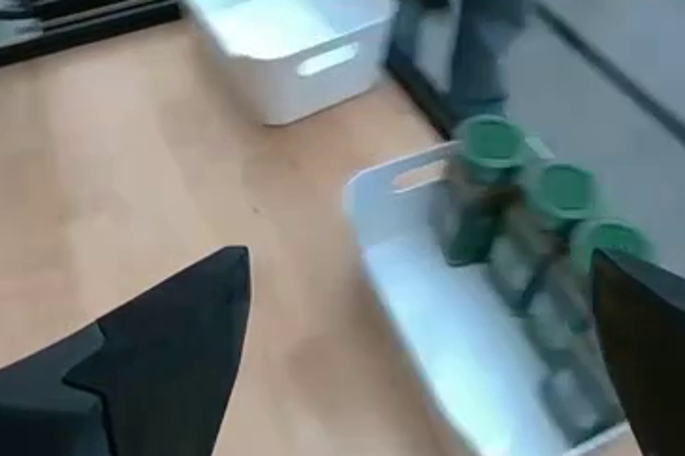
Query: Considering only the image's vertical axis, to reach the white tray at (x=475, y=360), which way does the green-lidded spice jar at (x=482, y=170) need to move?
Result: down
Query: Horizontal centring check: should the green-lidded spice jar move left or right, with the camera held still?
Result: left
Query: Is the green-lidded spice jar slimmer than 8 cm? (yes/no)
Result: yes
